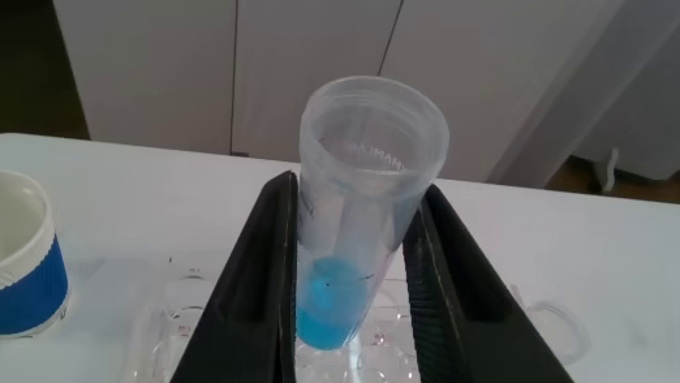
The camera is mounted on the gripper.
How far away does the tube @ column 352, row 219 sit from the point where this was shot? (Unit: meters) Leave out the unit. 0.100
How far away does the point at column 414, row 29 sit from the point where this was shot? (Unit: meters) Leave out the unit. 1.010
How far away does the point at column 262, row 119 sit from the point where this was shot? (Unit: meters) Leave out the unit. 1.254
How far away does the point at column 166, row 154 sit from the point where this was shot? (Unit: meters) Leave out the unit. 0.387
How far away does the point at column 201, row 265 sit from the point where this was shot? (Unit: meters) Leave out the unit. 0.319
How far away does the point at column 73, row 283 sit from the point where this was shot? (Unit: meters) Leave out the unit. 0.285
